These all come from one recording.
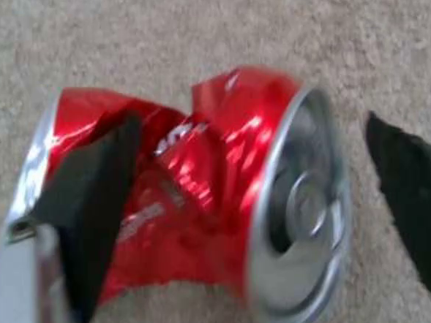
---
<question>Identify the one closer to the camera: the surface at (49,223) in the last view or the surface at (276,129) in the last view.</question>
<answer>The surface at (49,223) in the last view sits closer.</answer>
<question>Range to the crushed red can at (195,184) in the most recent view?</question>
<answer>It's 10.6 centimetres away.</answer>
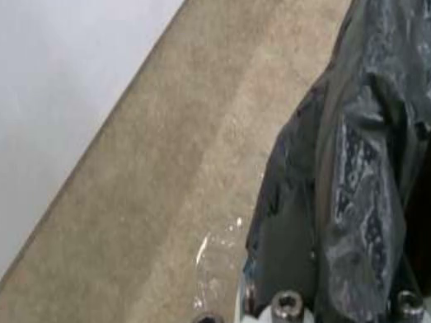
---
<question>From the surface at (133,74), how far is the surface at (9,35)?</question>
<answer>~22.6 centimetres</answer>
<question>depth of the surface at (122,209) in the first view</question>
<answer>About 10.4 centimetres from the camera.</answer>
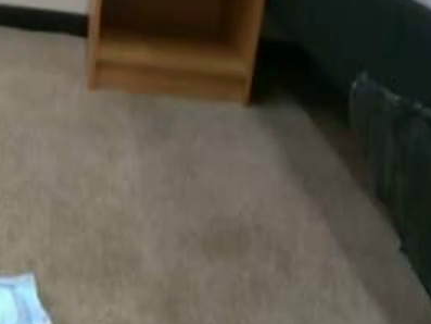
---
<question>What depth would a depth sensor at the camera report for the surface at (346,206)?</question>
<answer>About 108.2 centimetres.</answer>
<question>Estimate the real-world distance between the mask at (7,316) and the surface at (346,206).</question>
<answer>They're about 66.8 centimetres apart.</answer>
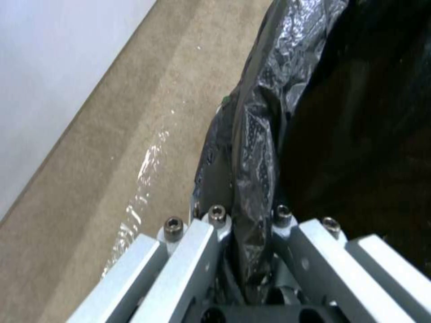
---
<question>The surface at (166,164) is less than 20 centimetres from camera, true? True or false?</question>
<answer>false</answer>
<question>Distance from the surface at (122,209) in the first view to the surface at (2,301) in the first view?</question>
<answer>Somewhere around 4.3 centimetres.</answer>
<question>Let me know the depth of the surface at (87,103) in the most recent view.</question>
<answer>The depth is 57.5 centimetres.</answer>
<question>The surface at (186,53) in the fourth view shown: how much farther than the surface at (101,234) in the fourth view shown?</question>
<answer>It's 29.0 centimetres farther away.</answer>
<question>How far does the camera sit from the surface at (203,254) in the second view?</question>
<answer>About 52.1 centimetres.</answer>
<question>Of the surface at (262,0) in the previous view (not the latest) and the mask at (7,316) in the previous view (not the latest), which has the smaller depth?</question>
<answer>That's the mask at (7,316) in the previous view (not the latest).</answer>
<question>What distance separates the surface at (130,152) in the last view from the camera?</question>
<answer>It's about 55.8 centimetres away.</answer>
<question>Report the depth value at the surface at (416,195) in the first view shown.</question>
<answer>It's roughly 9.1 centimetres from the lens.</answer>
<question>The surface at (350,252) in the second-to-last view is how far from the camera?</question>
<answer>Roughly 96.9 centimetres.</answer>
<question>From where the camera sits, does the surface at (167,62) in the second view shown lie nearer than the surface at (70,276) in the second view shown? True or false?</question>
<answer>false</answer>
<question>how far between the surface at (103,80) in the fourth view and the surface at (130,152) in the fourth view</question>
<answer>About 19.5 centimetres apart.</answer>
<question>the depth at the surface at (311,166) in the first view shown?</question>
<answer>Roughly 10.9 centimetres from the viewpoint.</answer>
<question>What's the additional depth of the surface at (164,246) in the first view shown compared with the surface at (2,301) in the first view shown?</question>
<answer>By about 5.2 centimetres.</answer>
